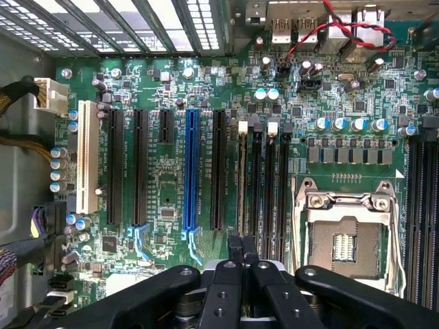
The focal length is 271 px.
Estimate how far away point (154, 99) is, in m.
0.21
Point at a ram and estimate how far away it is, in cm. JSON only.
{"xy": [241, 184], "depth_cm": 20.3}
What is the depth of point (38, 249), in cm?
16.0
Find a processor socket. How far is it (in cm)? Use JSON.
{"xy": [343, 240], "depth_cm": 19.8}
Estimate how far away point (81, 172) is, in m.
0.20
